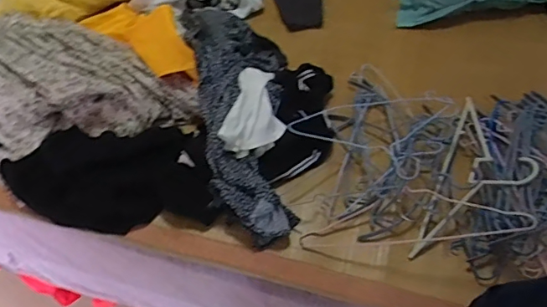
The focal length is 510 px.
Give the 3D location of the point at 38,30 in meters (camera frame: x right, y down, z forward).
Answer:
(-0.559, -0.292, 1.196)

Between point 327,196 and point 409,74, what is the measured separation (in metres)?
0.55

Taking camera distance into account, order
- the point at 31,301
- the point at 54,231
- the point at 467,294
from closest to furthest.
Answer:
the point at 467,294 → the point at 54,231 → the point at 31,301

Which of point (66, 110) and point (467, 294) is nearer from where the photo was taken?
point (467, 294)

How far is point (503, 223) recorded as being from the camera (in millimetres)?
906

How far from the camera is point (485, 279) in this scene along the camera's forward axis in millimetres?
931

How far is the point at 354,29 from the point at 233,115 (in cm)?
53.0

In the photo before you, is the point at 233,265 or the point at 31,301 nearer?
the point at 233,265

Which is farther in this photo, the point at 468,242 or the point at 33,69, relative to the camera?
the point at 33,69

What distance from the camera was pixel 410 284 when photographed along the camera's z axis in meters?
0.94

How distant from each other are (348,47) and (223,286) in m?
0.74

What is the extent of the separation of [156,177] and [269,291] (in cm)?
32.0

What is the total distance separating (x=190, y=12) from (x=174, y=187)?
0.50 meters

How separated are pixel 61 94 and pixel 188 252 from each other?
0.43 m

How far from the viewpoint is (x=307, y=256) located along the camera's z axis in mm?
966

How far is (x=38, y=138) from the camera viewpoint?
1.09 metres

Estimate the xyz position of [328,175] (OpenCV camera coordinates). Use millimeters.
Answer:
(118, 46, 1084)

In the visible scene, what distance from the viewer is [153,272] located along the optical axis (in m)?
1.06

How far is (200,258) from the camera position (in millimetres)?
967

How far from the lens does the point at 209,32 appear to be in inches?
45.87

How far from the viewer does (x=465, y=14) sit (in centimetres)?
140.4

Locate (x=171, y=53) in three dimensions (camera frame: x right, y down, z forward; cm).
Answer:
(-22.1, -21.6, 109.7)

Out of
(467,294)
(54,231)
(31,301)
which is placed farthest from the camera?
(31,301)
